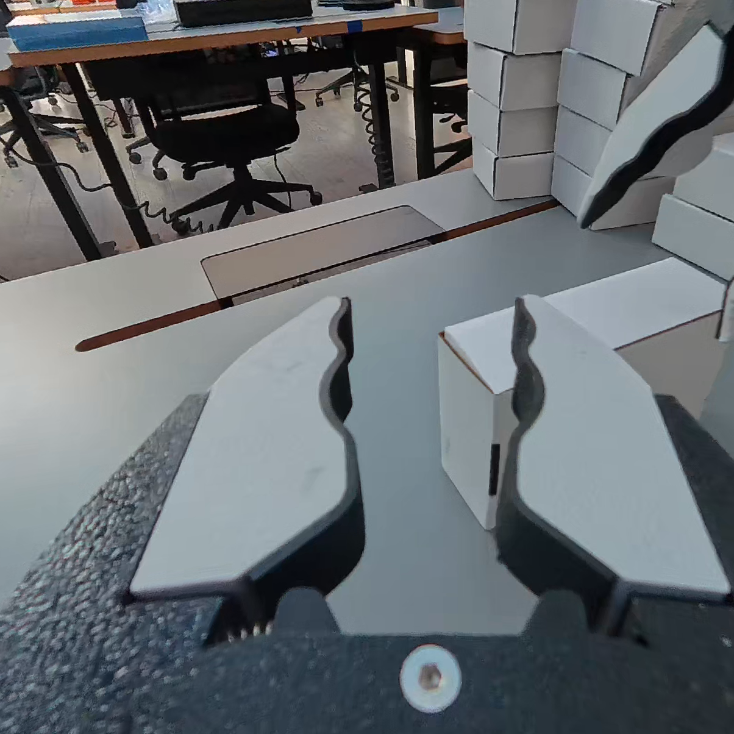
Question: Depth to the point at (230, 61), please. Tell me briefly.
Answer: I'd say 1.57 meters.

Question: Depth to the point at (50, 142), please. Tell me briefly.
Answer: I'd say 3.70 meters.

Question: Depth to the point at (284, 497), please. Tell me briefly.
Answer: I'd say 0.08 meters.

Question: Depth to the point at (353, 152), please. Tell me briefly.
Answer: I'd say 3.00 meters.

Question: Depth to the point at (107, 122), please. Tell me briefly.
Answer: I'd say 3.91 meters.

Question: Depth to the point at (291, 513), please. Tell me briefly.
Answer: I'd say 0.07 meters.

